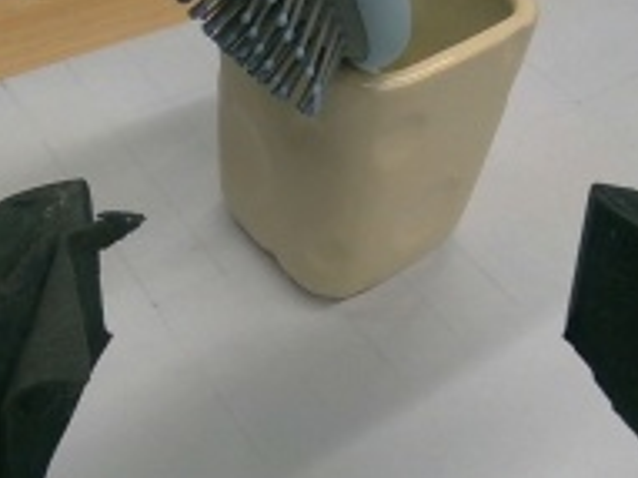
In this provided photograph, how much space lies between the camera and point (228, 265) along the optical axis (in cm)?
28.8

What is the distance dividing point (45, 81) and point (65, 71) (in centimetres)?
1.2

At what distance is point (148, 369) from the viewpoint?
0.255m

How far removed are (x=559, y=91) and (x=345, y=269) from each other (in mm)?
190

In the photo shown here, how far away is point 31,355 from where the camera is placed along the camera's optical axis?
8.4cm

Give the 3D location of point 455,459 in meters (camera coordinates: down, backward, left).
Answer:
(0.076, -0.245, -0.047)

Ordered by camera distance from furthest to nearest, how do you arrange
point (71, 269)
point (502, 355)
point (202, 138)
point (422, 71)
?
point (202, 138), point (502, 355), point (422, 71), point (71, 269)

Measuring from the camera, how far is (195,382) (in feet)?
0.832

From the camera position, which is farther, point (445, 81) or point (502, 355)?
point (502, 355)

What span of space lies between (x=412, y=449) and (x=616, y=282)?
162 millimetres

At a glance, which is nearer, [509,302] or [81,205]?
[81,205]

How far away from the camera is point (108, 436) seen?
237 mm

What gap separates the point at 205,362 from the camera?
10.18 inches

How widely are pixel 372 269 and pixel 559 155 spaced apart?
0.137 m

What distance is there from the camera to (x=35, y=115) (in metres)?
0.332

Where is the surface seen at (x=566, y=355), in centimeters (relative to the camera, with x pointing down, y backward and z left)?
(4.5, -27.8, -9.5)

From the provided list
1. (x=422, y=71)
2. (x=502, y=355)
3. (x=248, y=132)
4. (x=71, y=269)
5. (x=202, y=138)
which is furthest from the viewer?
(x=202, y=138)

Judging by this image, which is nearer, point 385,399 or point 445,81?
point 445,81

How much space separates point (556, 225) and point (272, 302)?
0.436ft

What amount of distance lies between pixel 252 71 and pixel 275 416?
0.126m

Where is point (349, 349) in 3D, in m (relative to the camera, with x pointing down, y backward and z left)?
(0.041, -0.269, -0.011)

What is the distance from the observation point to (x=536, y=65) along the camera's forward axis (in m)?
0.398

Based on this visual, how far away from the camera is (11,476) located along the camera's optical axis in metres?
0.077
